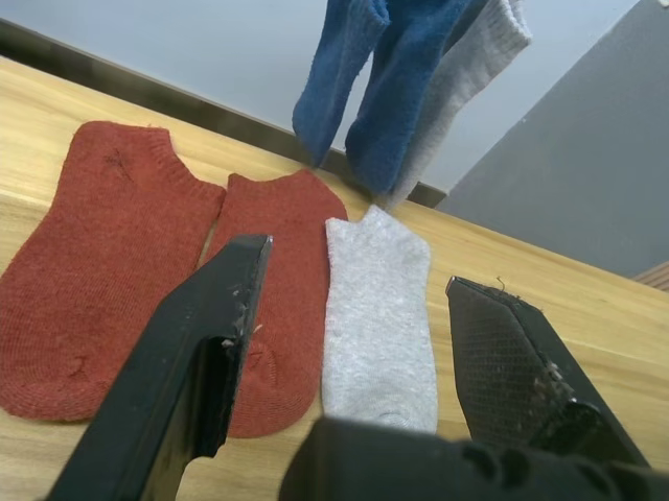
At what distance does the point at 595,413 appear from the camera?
0.198 feet

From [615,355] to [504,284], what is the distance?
10.6 centimetres

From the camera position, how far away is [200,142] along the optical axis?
0.312 metres

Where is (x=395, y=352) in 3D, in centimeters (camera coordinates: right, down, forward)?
(3.8, 6.3, 25.7)

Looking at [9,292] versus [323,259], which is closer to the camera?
[9,292]

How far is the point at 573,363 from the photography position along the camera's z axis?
68 millimetres

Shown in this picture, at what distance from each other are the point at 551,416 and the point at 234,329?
0.051m

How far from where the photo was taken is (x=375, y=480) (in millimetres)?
45

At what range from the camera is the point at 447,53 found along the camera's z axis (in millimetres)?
260

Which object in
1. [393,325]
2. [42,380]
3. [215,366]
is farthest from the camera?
[393,325]

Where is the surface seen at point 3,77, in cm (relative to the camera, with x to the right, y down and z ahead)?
(-21.5, -11.3, 26.3)

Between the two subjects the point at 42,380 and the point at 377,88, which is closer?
the point at 42,380

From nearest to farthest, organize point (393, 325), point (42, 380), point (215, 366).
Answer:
1. point (215, 366)
2. point (42, 380)
3. point (393, 325)

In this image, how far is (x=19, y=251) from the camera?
0.690ft

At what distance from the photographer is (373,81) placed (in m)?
0.293

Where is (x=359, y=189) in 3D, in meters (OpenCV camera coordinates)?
(0.021, -0.053, 0.355)

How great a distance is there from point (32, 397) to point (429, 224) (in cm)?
28.7

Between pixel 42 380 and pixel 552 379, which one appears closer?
pixel 552 379

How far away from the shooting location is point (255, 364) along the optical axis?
226 mm

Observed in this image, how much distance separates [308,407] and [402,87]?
206 millimetres

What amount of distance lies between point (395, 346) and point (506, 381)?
0.189 m

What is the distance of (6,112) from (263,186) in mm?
168

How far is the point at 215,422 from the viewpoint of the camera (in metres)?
0.068
